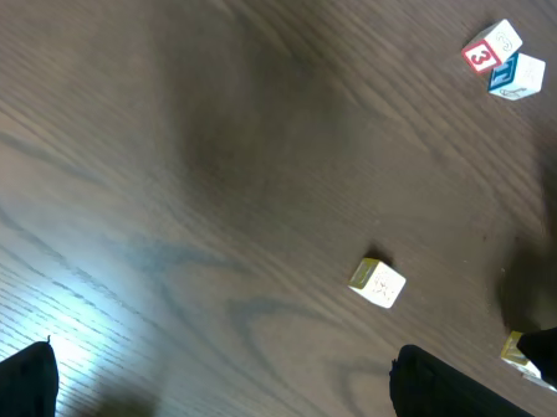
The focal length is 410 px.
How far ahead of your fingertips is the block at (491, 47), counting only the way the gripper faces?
Approx. 12.8 inches
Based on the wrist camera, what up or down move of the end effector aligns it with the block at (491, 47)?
Up: 2.2 inches
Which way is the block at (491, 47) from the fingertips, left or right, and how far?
Right: 9.5 inches
